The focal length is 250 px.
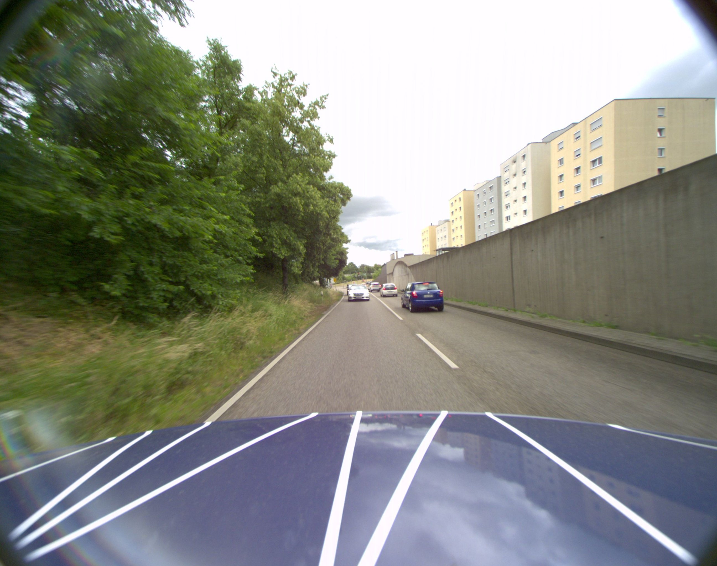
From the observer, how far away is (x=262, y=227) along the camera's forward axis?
469 inches

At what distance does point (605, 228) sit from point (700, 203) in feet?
5.72

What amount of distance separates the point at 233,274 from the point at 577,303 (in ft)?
33.8

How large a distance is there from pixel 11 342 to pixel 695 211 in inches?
455

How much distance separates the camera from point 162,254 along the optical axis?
20.8 ft

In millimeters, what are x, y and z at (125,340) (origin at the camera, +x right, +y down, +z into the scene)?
(-4798, 1113, 5161)

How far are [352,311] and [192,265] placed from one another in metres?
9.02

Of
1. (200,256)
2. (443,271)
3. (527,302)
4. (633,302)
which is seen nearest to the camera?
(633,302)

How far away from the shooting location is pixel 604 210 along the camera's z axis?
6165 millimetres

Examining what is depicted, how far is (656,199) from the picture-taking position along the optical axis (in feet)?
16.6

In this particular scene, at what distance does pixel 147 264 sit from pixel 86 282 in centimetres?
123

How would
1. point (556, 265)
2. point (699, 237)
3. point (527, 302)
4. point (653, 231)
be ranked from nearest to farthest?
point (699, 237), point (653, 231), point (556, 265), point (527, 302)

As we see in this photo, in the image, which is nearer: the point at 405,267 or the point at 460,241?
the point at 405,267

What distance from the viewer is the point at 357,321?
11.1 m

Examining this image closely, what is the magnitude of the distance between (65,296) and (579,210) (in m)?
12.4

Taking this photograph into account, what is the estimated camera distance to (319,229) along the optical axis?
12816mm

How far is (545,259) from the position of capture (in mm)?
8263

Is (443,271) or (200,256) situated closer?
(200,256)

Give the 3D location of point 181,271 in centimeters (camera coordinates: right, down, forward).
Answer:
(-455, -36, 643)

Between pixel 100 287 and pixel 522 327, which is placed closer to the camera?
pixel 100 287

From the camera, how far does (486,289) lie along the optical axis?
12.3m

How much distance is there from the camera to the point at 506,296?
1058 cm

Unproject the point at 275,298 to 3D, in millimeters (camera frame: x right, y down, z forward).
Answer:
(-4284, 627, 12743)
